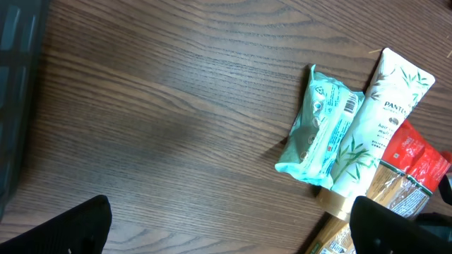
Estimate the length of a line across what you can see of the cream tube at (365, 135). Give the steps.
True size: about 18.8 cm
Edges: (332, 190), (410, 63)
Apparent size = sqrt((410 - 332)^2 + (190 - 63)^2) = 149 px
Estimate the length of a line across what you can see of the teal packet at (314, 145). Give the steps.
True size: about 12.0 cm
Edges: (301, 181), (338, 81)
Apparent size = sqrt((338 - 301)^2 + (181 - 81)^2) = 107 px
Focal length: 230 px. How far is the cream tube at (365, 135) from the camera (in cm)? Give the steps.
Depth = focal length * true size / apparent size = 230 * 18.8 / 149 = 29.0 cm
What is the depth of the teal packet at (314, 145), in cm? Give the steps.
Depth = focal length * true size / apparent size = 230 * 12.0 / 107 = 25.8 cm
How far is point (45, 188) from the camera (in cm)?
22.6
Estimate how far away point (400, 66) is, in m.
0.28
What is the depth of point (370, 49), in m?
0.28
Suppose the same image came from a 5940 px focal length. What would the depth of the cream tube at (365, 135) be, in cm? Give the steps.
Depth = focal length * true size / apparent size = 5940 * 18.8 / 149 = 749.5 cm
